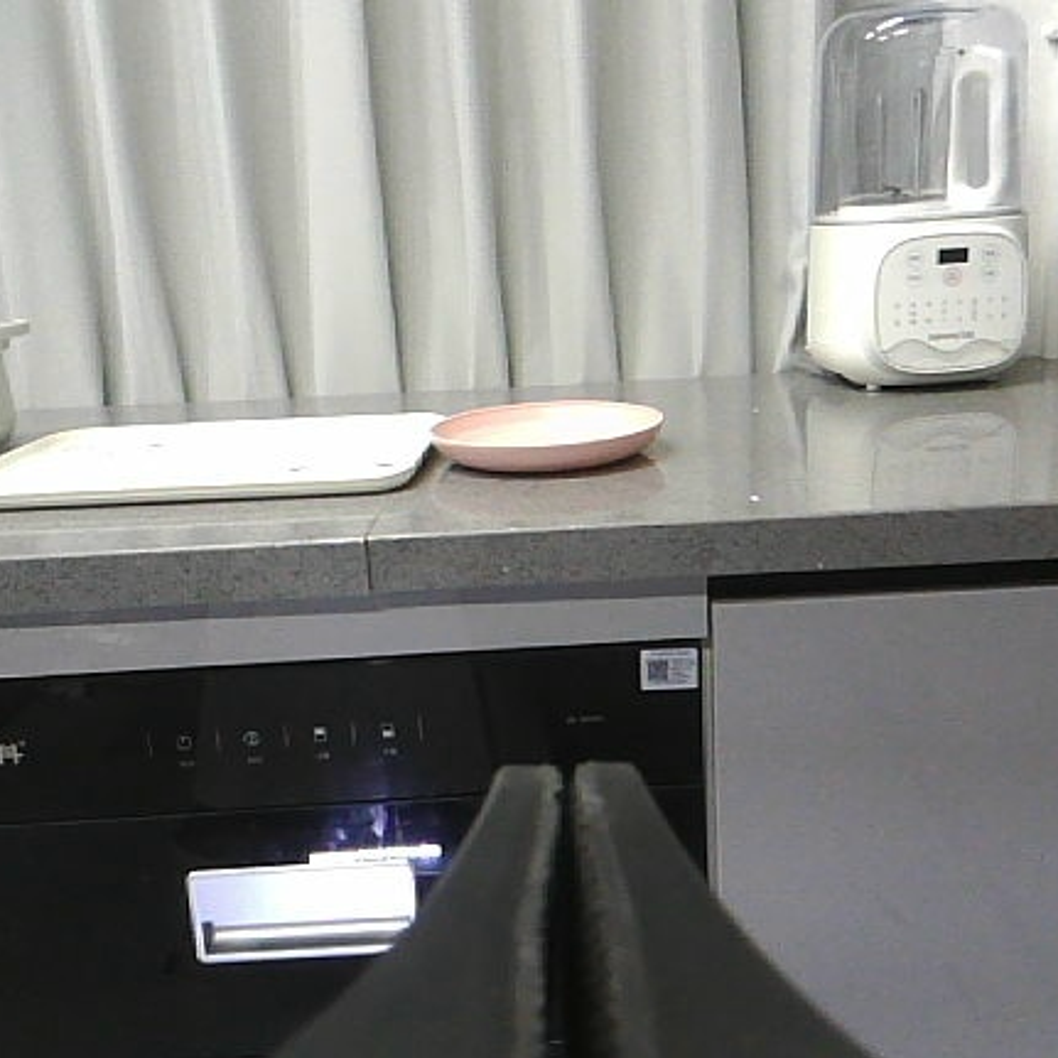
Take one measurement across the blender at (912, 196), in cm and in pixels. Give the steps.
True size ≈ 22.6 cm
Opposite edges: (816, 196), (1019, 196)
Size in pixels = 1019 − 816 = 203 px
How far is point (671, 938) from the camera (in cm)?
8.4
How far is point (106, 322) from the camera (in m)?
1.431
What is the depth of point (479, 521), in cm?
83.6
